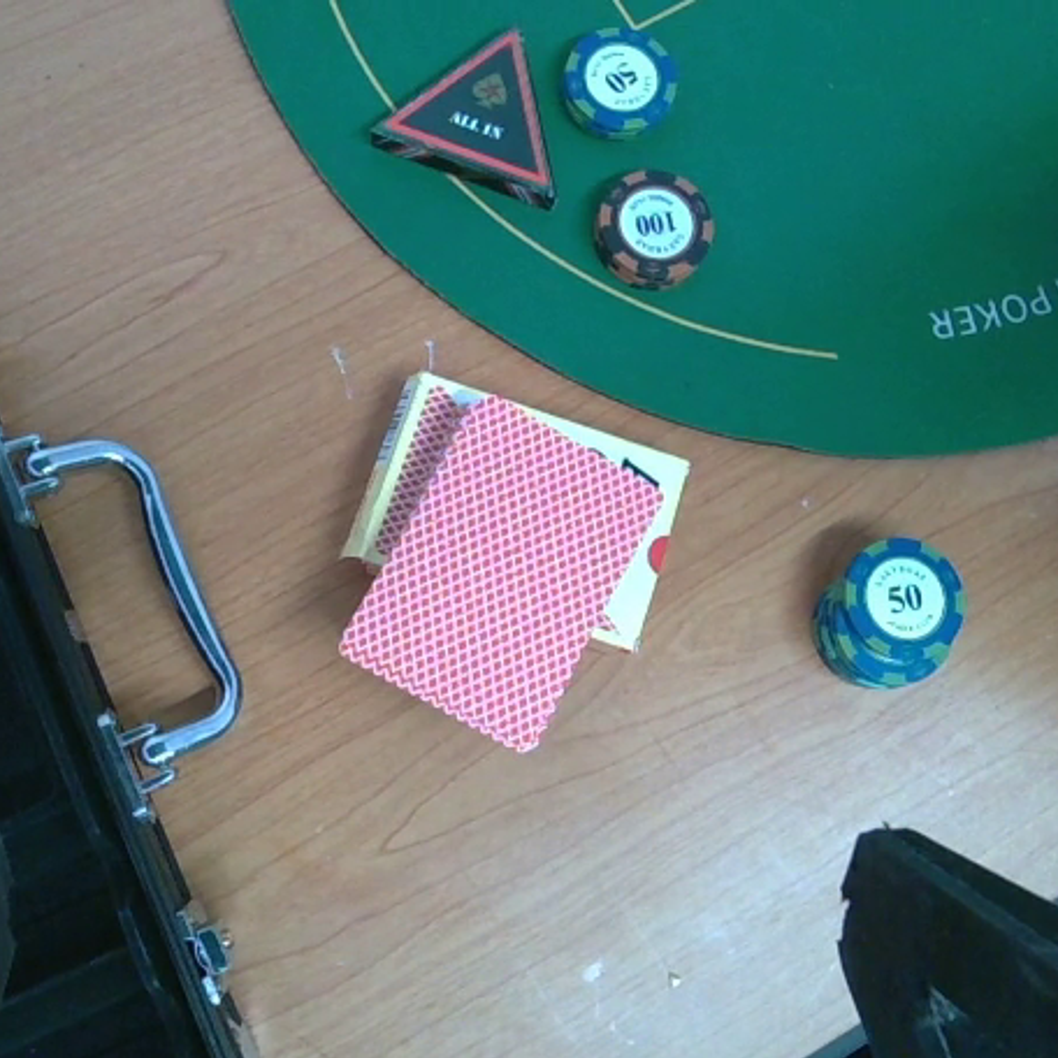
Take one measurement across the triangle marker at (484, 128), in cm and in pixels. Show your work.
Real size ≈ 5.5 cm
Opposite edges: (385, 150), (540, 116)
Size in pixels = sqrt((540 - 385)^2 + (150 - 116)^2) = 159 px
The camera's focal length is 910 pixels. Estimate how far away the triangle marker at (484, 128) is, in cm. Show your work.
Distance = focal length * real size / size in pixels = 910 * 5.5 / 159 = 31.5 cm
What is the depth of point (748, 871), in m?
0.294
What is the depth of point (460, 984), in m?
0.284
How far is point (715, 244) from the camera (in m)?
0.323
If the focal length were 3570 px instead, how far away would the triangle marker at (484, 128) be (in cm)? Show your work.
Distance = focal length * real size / size in pixels = 3570 * 5.5 / 159 = 123.5 cm
